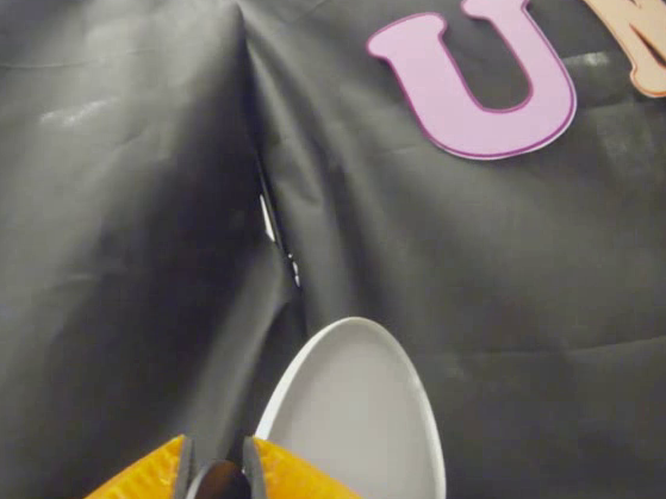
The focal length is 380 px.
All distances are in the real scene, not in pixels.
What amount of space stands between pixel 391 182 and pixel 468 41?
31.1 centimetres

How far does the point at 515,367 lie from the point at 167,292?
46.2 cm

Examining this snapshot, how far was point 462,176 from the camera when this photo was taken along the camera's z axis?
0.512 m

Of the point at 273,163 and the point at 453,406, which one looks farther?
the point at 273,163

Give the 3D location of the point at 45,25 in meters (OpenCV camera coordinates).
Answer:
(-0.444, -0.468, 0.407)

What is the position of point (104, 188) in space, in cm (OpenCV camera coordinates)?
(-24.2, -8.0, 35.7)

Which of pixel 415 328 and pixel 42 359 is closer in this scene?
pixel 42 359

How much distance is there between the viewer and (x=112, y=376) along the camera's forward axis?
0.973 feet

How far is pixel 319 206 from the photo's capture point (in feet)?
1.929

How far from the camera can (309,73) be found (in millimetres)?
652

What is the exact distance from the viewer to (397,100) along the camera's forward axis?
564 mm

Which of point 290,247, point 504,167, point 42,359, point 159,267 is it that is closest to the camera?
point 42,359

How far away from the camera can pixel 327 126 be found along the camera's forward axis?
61.9 centimetres

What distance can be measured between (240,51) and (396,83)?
330mm

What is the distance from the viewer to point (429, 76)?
20.99 inches

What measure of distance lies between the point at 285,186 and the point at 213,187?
0.464 feet

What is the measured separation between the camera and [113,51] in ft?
1.604

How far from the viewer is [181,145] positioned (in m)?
0.465

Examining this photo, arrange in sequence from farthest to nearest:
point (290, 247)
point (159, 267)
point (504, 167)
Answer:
1. point (290, 247)
2. point (504, 167)
3. point (159, 267)

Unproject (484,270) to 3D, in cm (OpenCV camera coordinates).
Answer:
(20.9, 3.0, 49.3)

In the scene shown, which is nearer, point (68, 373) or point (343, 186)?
point (68, 373)

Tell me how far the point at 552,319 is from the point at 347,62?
22.19 inches

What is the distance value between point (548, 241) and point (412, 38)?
1.346 ft
